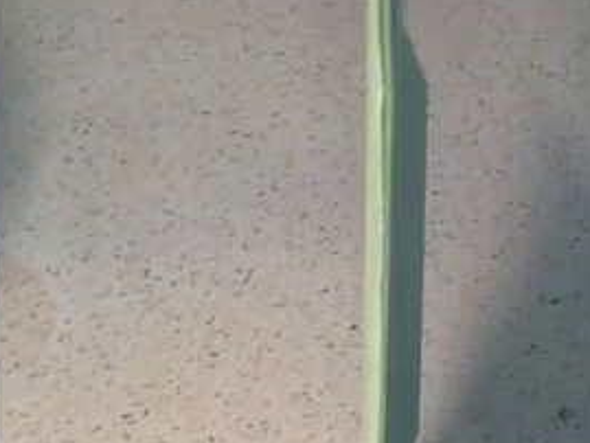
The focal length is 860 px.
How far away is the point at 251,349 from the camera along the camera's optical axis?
0.448 meters

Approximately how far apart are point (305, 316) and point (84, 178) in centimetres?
17.4

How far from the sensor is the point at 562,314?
17.01 inches

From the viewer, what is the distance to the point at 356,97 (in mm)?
545

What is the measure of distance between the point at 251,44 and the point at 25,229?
0.622ft

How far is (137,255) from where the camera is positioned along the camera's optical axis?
0.496 meters

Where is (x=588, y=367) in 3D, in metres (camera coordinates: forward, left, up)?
(0.412, -0.146, -0.072)

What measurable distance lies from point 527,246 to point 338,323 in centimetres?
11.1

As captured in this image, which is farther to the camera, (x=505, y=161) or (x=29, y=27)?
(x=29, y=27)

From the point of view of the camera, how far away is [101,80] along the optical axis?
0.589 metres

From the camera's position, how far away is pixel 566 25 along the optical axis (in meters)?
0.557

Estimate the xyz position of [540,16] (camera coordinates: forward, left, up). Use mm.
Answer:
(566, -159, 132)

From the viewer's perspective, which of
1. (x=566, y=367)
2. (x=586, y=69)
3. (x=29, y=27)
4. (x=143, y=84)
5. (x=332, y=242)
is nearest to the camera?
(x=566, y=367)

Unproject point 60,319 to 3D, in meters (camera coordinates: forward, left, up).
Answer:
(0.478, 0.128, -0.054)

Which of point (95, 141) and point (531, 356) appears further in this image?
point (95, 141)

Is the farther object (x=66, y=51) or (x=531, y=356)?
(x=66, y=51)

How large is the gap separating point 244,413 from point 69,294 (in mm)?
129

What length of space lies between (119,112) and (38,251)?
0.361ft

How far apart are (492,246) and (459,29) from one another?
17.2 centimetres

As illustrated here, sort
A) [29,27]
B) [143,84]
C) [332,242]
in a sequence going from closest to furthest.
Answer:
[332,242] → [143,84] → [29,27]

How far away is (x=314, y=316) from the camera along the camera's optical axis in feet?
1.489

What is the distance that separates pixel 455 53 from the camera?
55.7 centimetres

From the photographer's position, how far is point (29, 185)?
1.777ft
